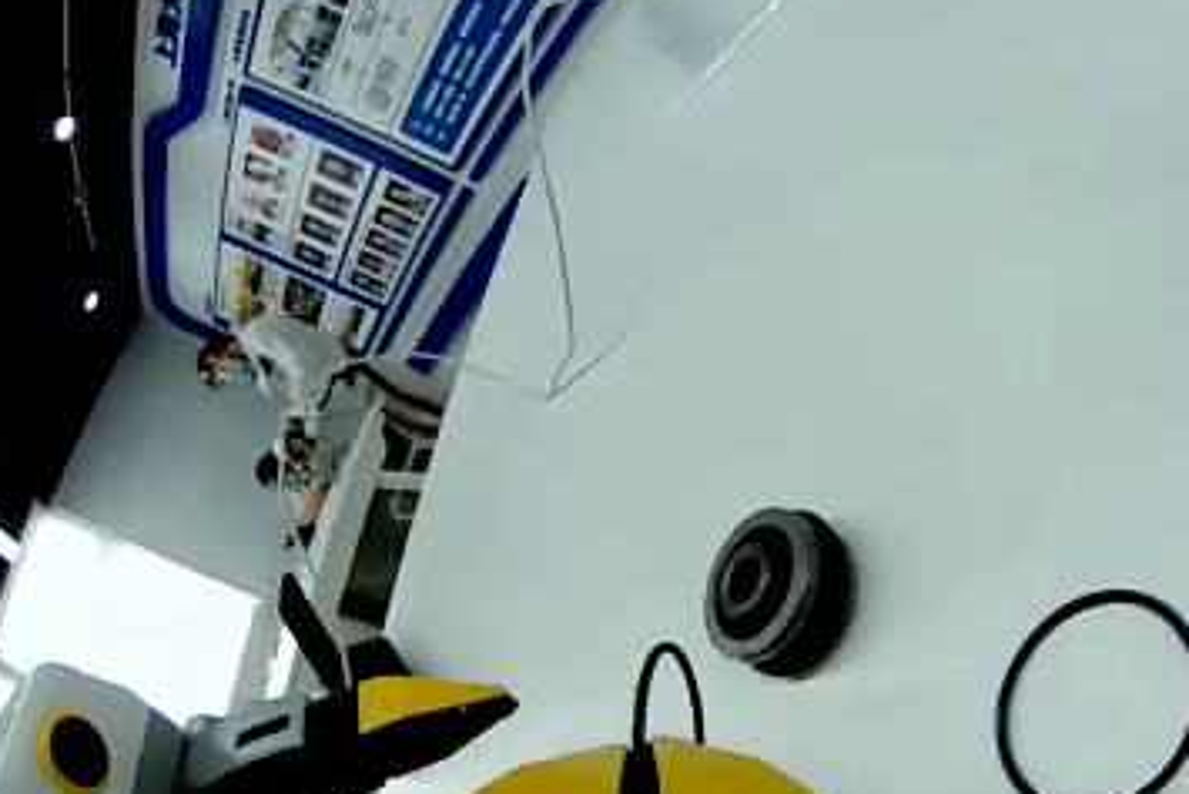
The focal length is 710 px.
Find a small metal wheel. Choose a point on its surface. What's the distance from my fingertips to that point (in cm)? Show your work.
Where the fingertips would meet: at (660, 734), depth ≈ 12.5 cm
Small metal wheel: at (778, 601), depth ≈ 16.7 cm
Ahead = object depth - fingertip depth = 16.7 - 12.5 = 4.2 cm
Right of the fingertips ≈ 3.0 cm
Down from the fingertips ≈ -1.5 cm
Distance = √(ahead² + right² + down²) = √(4.2² + 3.0² + (-1.5)²) = 5.4 cm
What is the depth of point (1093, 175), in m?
0.145
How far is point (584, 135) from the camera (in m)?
0.789
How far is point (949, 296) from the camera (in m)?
0.180
